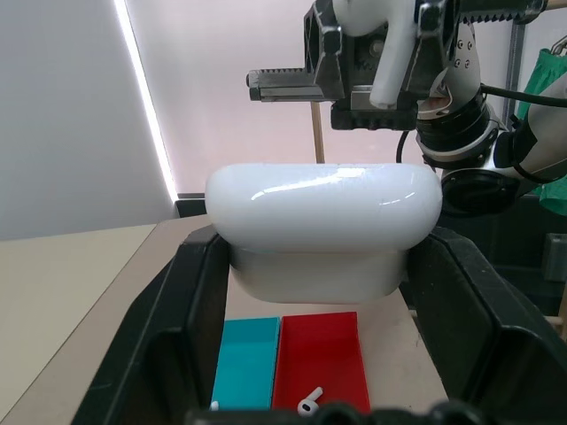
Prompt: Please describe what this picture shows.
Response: A black gripper holds a glossy white rounded object above a table with coloured trays, while another robotic arm is visible in the background.

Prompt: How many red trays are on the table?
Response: One red tray.

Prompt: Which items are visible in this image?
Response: A glossy white rounded object, black gripper fingers, a teal tray, a red tray, a white earbud and part of a robotic arm are visible.

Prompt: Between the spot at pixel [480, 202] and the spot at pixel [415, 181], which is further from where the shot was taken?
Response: the spot at pixel [480, 202]

